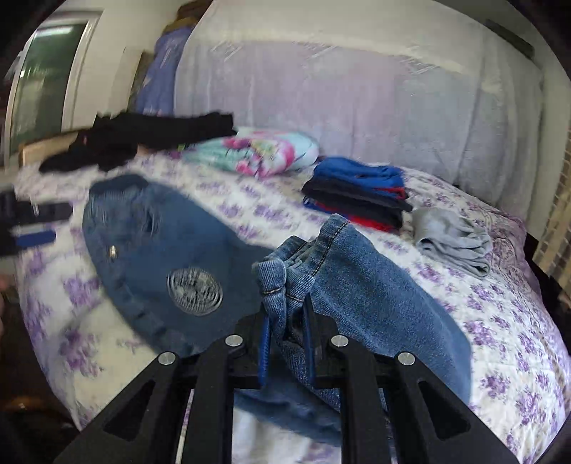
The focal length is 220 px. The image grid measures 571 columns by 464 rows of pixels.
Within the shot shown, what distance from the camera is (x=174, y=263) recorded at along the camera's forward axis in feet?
0.626

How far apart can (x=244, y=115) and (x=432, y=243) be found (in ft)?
3.105

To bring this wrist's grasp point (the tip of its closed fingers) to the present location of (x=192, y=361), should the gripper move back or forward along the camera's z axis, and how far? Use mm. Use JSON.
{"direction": "back", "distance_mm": 61}

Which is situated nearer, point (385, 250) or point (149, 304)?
point (149, 304)

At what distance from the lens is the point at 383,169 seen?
464 millimetres

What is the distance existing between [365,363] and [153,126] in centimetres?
87.4

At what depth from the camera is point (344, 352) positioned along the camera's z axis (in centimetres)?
6.8

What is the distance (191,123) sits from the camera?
0.622 metres

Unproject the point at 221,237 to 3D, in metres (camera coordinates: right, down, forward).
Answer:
(-0.076, -0.007, 0.248)

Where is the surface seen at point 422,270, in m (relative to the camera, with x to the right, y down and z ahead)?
(0.249, 0.048, 0.345)

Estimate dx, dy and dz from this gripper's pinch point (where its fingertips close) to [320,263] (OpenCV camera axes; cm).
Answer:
(2.2, -2.3, 1.8)

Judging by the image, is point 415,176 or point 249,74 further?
point 249,74

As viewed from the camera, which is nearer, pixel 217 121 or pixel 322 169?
pixel 322 169

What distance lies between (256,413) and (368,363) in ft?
0.315

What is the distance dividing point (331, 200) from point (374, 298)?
14.41 inches

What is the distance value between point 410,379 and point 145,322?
175 mm

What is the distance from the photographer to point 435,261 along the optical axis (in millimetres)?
387

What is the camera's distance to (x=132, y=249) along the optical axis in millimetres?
171

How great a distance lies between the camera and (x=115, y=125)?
49.2 cm

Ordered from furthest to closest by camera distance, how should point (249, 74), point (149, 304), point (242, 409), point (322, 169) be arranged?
point (249, 74)
point (322, 169)
point (149, 304)
point (242, 409)

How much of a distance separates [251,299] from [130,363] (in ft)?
0.403

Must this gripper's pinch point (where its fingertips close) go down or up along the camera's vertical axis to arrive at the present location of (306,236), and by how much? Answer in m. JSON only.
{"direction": "up", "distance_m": 0.048}

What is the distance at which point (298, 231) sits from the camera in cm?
37.7

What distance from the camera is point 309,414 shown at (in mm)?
104

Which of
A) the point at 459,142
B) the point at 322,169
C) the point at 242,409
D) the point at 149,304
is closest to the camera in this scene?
the point at 242,409

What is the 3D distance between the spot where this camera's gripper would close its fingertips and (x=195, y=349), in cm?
7.5

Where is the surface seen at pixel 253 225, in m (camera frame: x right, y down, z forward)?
(-0.054, -0.030, 0.359)
